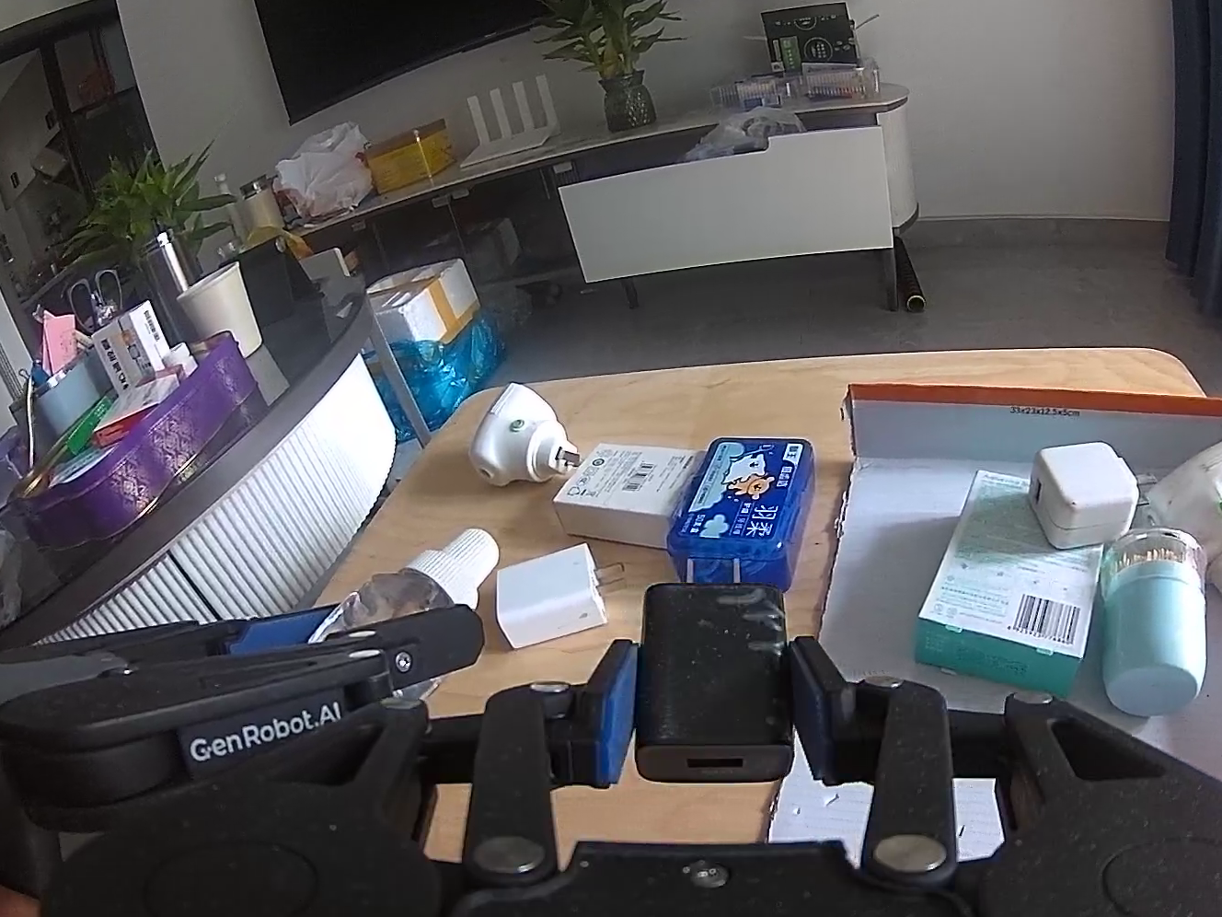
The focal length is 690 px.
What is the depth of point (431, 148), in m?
1.43
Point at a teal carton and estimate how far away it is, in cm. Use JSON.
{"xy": [1008, 608], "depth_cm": 25.4}
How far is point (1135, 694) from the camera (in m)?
0.22
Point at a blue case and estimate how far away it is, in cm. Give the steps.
Pixel: (743, 512)
Endpoints: (680, 505), (807, 516)
Apparent span = sqrt((807 - 680)^2 + (516 - 505)^2) = 127 px
Actual span: about 6.3 cm
Depth = focal length * actual span / apparent span = 690 * 6.3 / 127 = 34.2 cm
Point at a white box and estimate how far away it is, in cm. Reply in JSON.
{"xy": [625, 491], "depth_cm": 37.5}
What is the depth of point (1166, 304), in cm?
120.5
